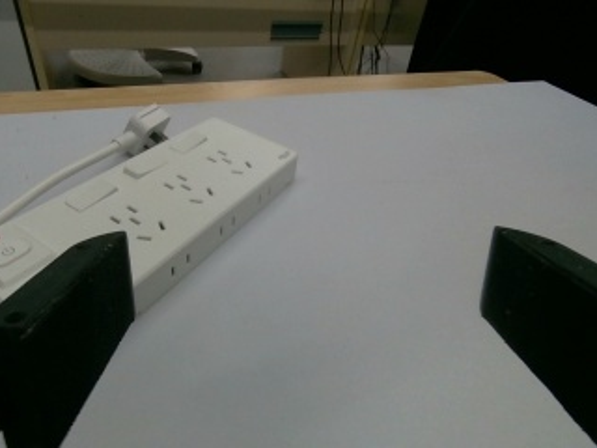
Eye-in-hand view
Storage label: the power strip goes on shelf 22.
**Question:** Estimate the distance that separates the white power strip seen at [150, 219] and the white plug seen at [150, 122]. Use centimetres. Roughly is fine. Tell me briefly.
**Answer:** Just about 11 cm.

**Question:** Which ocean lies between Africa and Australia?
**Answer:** The Indian Ocean lies between Africa and Australia.

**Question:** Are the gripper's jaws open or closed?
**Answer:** The gripper's jaws are open.

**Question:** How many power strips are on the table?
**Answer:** One power strip.

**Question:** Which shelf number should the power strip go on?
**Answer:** The power strip should go on shelf 22.

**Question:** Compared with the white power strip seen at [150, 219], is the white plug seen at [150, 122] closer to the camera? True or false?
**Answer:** False.

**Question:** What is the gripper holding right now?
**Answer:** The gripper isn't holding anything.

